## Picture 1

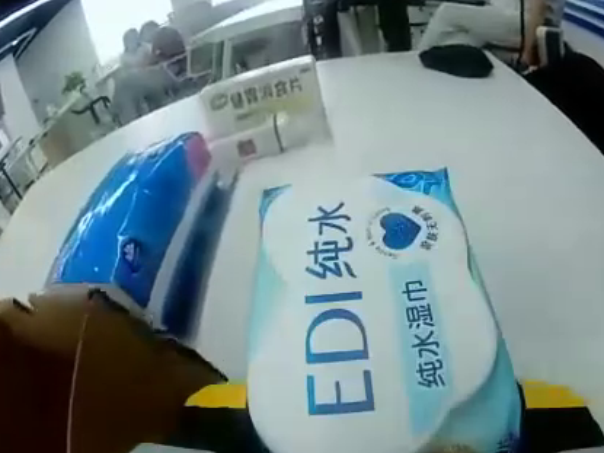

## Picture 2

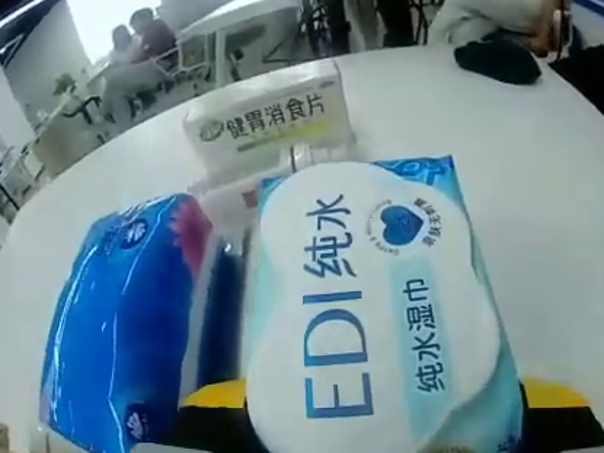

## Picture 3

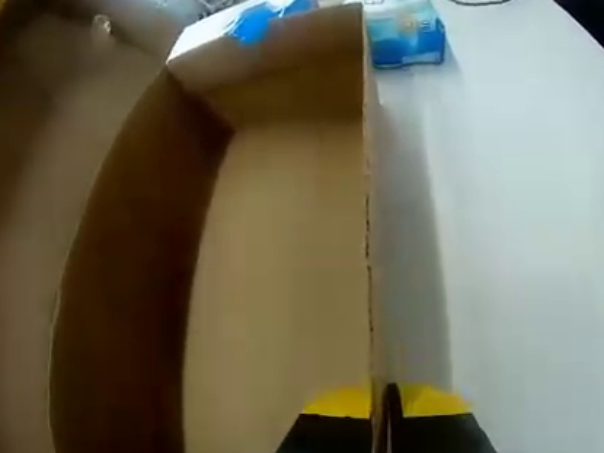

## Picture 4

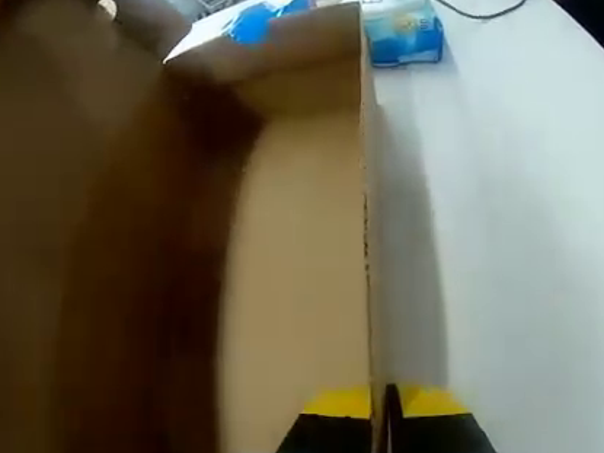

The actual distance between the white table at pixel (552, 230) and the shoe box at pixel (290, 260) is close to 15.5 centimeters.
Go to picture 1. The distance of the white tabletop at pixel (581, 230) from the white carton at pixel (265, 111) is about 28.4 centimeters.
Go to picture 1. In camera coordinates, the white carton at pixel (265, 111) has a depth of 28.1 centimeters.
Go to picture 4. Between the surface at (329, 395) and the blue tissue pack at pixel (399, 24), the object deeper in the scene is the blue tissue pack at pixel (399, 24).
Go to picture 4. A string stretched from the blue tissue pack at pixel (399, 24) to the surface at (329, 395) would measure 26.0 centimeters.
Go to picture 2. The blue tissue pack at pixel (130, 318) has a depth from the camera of 11.5 centimeters.
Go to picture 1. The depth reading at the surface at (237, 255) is 20.2 centimeters.
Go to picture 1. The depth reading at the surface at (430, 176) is 11.5 centimeters.
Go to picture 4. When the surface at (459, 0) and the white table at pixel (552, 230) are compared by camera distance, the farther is the surface at (459, 0).
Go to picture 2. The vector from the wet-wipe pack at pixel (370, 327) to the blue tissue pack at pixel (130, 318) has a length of 10.3 centimeters.
